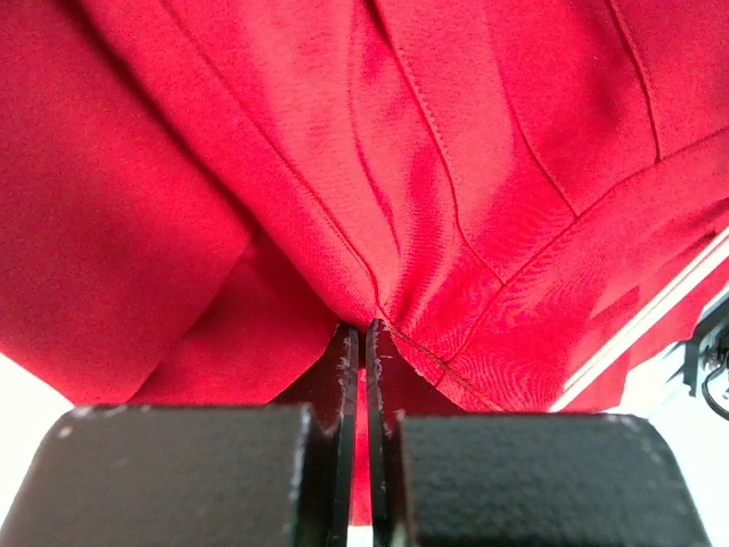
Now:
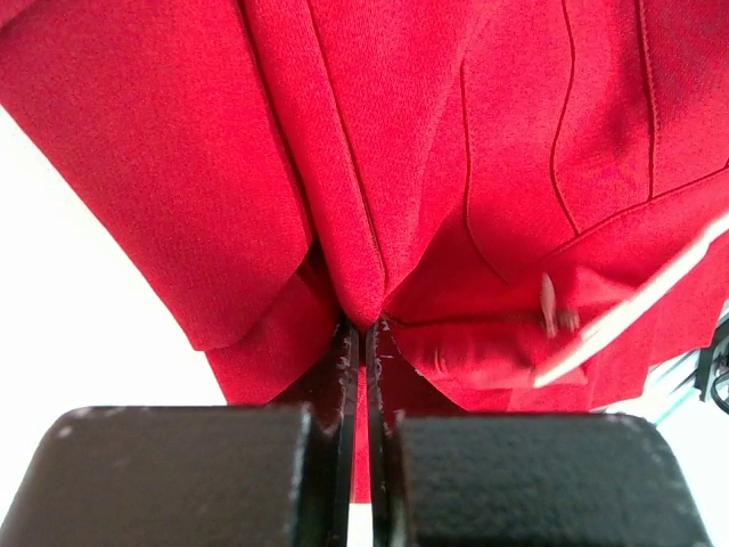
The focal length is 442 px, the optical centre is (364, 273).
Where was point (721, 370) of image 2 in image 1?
[711, 365]
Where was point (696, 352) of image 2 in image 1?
[681, 346]
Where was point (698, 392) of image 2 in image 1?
[688, 388]
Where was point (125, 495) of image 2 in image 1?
on the gripper
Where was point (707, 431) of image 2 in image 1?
[707, 424]
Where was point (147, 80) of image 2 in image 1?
out of view
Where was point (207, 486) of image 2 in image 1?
on the gripper
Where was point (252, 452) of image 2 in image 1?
on the gripper
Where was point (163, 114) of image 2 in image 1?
out of view
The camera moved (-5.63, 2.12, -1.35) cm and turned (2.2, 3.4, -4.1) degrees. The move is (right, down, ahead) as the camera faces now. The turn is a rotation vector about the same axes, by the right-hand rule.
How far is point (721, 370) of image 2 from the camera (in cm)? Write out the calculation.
In image 1: (711, 365)
Lens distortion: too large to triangulate
Depth by eye ≈ 37.1 cm
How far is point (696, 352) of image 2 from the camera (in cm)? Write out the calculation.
In image 1: (681, 346)
Lens distortion: too large to triangulate
Depth by eye ≈ 36.2 cm
